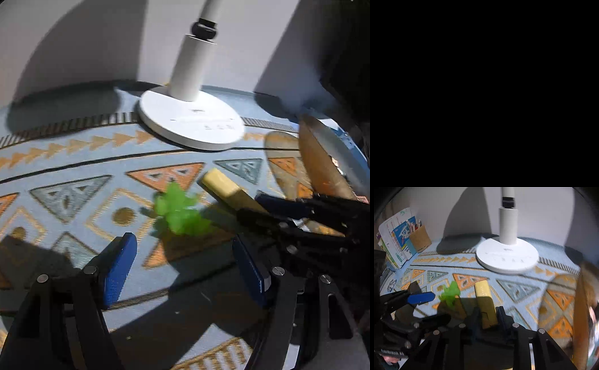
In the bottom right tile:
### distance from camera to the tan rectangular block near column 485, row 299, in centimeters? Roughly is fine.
About 13cm.

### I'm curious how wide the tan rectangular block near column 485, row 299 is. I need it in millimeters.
23mm, roughly.

